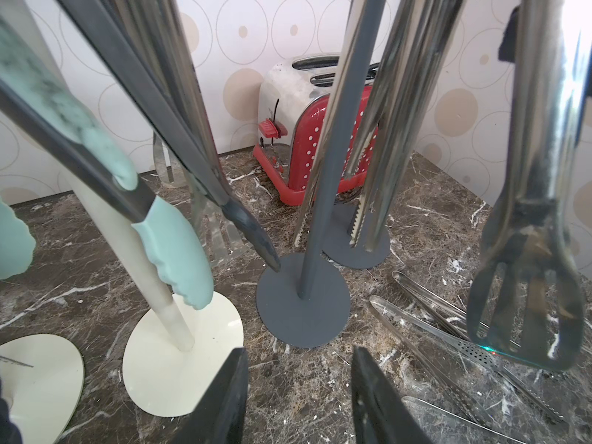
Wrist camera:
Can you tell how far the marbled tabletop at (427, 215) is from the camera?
The depth is 506 mm.
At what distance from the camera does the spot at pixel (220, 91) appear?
520 mm, roughly.
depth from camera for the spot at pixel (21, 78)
71 mm.
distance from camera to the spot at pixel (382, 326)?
354 mm.
